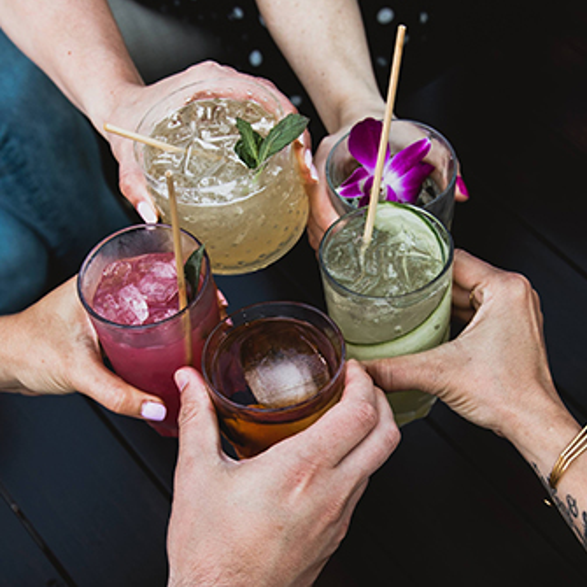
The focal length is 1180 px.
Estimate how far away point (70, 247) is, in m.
0.90
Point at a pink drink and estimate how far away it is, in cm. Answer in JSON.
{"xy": [148, 312], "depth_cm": 64.7}
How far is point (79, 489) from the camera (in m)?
0.79
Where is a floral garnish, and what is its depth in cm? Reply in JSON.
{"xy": [395, 167], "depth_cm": 72.5}
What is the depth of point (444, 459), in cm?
79.2
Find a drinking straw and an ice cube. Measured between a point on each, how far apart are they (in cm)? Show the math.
Drinking straw: at (384, 135), depth ≈ 63.0 cm
Ice cube: at (286, 379), depth ≈ 63.8 cm
Difference across the image ≈ 14.1 cm
Depth difference = 63.8 − 63.0 = 0.8 cm
Distance = √(difference across the image² + depth difference²) = √(14.1² + 0.8²) = 14.1 cm
